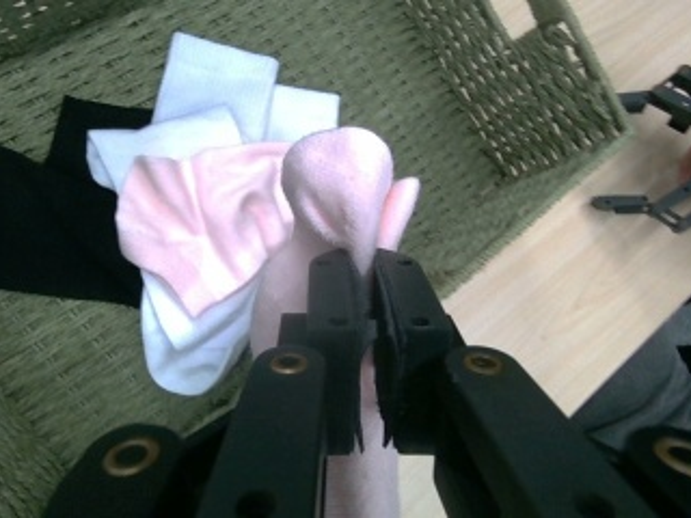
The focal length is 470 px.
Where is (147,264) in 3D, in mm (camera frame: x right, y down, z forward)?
(-110, 3, 255)

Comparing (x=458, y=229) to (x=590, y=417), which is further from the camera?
(x=590, y=417)

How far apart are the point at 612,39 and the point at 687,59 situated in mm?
98

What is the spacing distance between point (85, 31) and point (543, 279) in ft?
1.264

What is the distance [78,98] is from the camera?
270mm

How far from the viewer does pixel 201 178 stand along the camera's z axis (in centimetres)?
27.1

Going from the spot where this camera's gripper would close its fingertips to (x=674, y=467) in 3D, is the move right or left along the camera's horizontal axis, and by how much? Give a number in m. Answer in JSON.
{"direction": "right", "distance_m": 0.036}

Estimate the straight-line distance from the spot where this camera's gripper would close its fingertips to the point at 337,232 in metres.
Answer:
0.015

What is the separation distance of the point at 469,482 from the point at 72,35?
1.079 feet

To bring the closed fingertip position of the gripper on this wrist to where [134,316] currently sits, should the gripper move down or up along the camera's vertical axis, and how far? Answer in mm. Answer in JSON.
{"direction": "down", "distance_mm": 28}

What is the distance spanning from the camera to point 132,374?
0.920ft

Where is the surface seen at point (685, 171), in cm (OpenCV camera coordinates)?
(29.7, -7.7, 42.8)

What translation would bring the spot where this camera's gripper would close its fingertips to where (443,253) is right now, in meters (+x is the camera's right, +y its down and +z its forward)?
(0.058, -0.011, 0.179)

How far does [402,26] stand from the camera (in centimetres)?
36.5

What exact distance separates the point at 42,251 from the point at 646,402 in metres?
0.588

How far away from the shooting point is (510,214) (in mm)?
274

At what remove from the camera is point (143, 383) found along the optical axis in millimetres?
282

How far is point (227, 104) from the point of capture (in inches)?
11.65

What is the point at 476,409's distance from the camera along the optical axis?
63 mm

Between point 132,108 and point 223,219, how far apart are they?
0.097m

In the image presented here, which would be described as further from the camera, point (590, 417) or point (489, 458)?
point (590, 417)

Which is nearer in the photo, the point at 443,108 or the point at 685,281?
the point at 443,108

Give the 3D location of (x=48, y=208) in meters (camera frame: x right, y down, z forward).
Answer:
(-0.168, -0.029, 0.254)

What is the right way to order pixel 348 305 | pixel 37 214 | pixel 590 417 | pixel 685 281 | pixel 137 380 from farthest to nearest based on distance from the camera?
pixel 590 417 > pixel 685 281 > pixel 137 380 > pixel 37 214 > pixel 348 305

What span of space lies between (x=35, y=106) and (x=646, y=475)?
328 millimetres

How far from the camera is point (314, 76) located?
13.22 inches

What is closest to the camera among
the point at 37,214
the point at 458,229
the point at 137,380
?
the point at 37,214
